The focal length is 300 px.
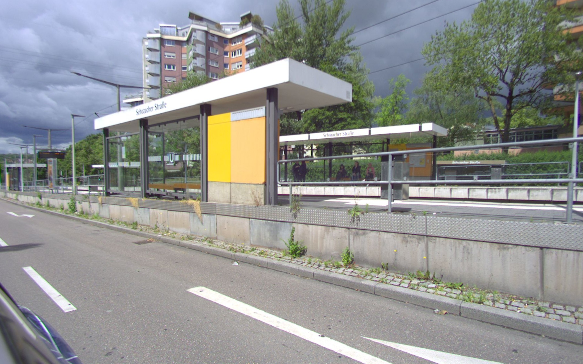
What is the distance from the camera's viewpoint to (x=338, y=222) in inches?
195

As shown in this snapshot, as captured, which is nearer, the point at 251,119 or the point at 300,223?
the point at 300,223

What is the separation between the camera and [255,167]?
6.32m

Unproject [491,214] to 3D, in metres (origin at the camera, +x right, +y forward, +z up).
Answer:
(2.57, 3.80, -0.42)

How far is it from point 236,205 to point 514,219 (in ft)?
16.1

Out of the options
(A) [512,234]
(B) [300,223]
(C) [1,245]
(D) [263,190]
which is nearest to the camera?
(A) [512,234]

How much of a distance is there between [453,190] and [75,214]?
16.5 metres

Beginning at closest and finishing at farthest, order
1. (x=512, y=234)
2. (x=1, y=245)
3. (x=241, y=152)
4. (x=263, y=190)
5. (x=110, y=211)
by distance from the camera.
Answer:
(x=512, y=234)
(x=263, y=190)
(x=241, y=152)
(x=1, y=245)
(x=110, y=211)

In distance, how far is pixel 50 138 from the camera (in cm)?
4586

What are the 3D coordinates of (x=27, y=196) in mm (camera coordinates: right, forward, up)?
(-21153, 24713, -1233)

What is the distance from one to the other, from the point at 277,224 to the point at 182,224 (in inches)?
142

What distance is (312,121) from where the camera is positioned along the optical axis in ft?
115

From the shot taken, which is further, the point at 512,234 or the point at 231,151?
the point at 231,151

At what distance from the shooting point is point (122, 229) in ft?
31.5

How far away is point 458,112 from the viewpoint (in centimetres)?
3298

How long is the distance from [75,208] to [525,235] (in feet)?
57.6

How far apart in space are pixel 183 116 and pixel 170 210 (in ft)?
9.26

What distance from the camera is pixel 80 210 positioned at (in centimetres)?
1461

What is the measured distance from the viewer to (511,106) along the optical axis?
2456cm

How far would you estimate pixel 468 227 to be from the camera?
3735mm

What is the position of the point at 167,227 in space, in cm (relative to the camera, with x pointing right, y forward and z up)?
(-346, 876, -131)

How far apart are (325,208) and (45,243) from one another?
7549 mm

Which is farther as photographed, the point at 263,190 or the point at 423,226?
the point at 263,190
